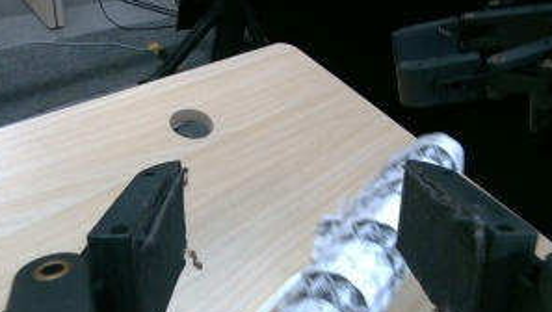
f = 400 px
Measured from the camera, is the cloth at (352, 262) farther than the spot at pixel (296, 168)?
No.
Check whether the distance from the camera to the spot at pixel (322, 136) is below 200 millimeters.
No.
Could you estimate how far the spot at pixel (519, 227) is from the camera?
70 millimeters.
Which is further into the scene, the spot at pixel (279, 175) or the spot at pixel (97, 259)?
The spot at pixel (279, 175).
Hey, which is nearer the camera, the spot at pixel (4, 25) or the spot at pixel (433, 246)?
The spot at pixel (433, 246).
Judging from the image, how far is the spot at pixel (279, 175) from the cloth at (352, 262)?
294 millimeters.
